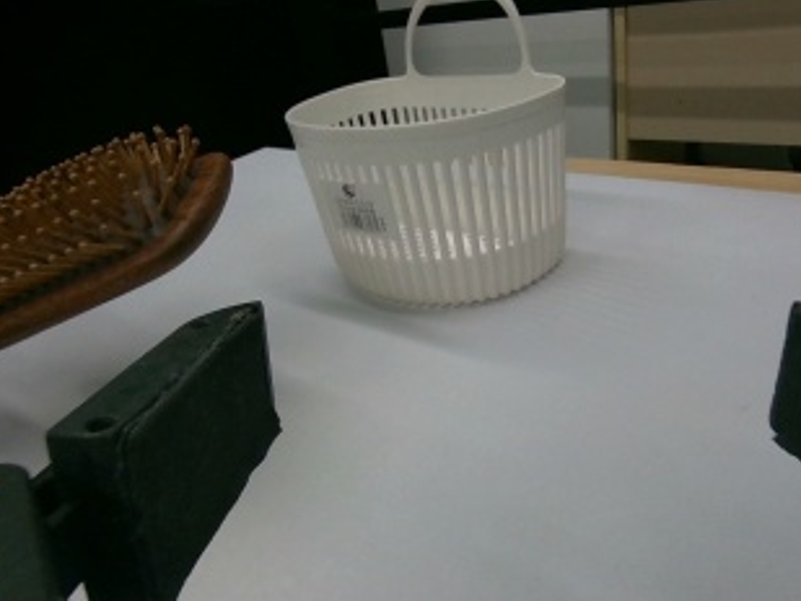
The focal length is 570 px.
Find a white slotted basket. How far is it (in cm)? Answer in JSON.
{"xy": [441, 200], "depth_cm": 27.1}
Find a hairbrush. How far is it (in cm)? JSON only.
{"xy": [66, 252], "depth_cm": 19.9}
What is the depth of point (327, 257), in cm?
38.7
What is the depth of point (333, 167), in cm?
28.2
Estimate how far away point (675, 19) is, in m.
1.283
